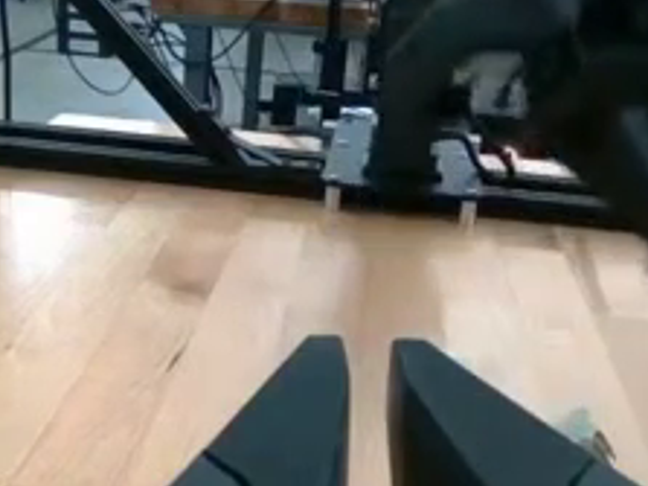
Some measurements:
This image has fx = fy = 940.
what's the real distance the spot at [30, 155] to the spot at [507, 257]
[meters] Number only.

0.40

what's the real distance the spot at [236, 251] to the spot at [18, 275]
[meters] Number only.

0.15

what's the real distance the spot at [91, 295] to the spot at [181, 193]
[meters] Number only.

0.21

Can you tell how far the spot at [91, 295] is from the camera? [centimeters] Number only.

57

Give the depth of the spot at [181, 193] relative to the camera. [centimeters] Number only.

76

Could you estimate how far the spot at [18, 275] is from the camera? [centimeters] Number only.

58

